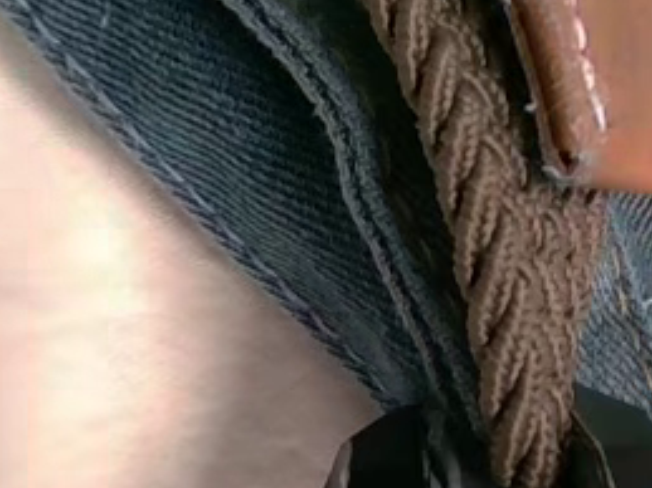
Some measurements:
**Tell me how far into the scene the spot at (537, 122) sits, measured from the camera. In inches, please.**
3.0in

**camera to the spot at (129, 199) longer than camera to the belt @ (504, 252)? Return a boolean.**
true

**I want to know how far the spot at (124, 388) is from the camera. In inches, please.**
3.9in

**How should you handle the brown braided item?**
Grip it firmly and pull gently so its woven cords don't snag.

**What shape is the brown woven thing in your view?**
It is a long, narrow strip.

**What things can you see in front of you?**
Dark blue denim, a brown braided strap, an orange-brown leathery piece, a pale surface and black gripper tips.

